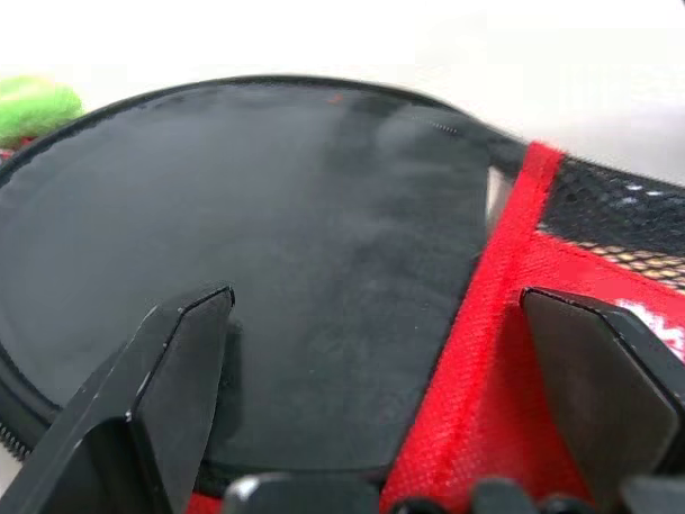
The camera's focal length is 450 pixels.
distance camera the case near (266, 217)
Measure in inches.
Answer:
~5.4 inches
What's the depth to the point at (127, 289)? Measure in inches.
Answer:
~4.6 inches
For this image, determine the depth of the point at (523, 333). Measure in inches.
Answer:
~4.1 inches
